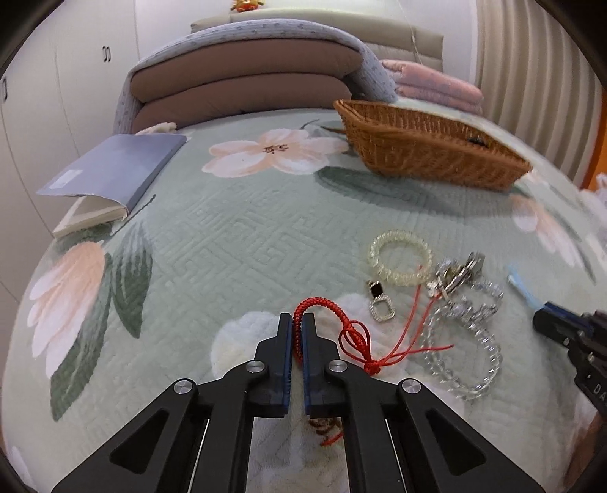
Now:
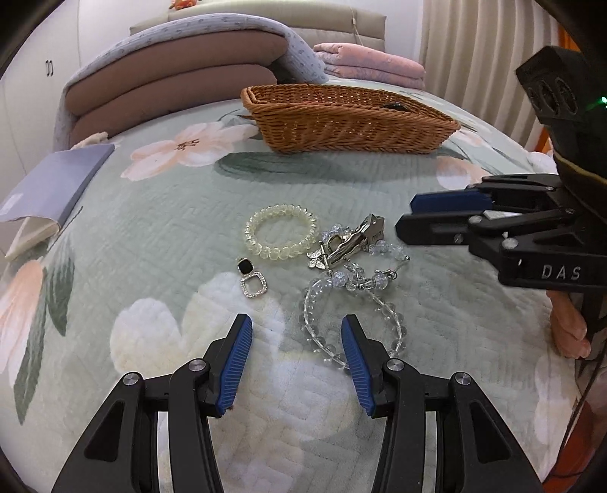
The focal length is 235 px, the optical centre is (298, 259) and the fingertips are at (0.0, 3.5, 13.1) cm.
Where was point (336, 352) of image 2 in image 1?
[453, 376]
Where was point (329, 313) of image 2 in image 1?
[444, 339]
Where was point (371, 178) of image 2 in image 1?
[462, 212]
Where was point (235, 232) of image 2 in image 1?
[356, 252]
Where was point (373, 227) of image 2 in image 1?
[477, 264]
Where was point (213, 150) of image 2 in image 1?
[307, 159]
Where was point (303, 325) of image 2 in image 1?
[426, 350]
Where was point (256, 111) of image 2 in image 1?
[368, 130]
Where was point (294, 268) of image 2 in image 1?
[416, 296]
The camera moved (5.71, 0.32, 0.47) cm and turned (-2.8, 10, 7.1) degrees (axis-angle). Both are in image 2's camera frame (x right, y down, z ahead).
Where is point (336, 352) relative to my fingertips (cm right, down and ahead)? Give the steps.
Match in image 1: (453, 376)
Lens distortion: too large to triangulate
Estimated depth ~ 11.4 cm
Right of the camera ~ 1.9 cm
Down from the camera ~ 4.8 cm
From the fingertips = (right, down, depth) - fingertips = (1.9, 4.8, 11.4) - (0.0, 3.5, 13.1) = (1.9, 1.3, -1.7) cm
Between the fingers? yes
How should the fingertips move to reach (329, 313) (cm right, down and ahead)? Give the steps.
Match in image 1: (444, 339)
Lens distortion: too large to triangulate
Estimated depth ~ 12.9 cm
Right of the camera = (x - centre x) * depth / focal length = (329 - 298) * 12.9 / 235 = 1.7 cm
Down from the camera = (y - centre y) * depth / focal length = (313 - 259) * 12.9 / 235 = 3.0 cm
From the fingertips = (right, down, depth) - fingertips = (1.7, 3.0, 12.9) - (0.0, 3.5, 13.1) = (1.7, -0.5, -0.2) cm
Between the fingers? yes
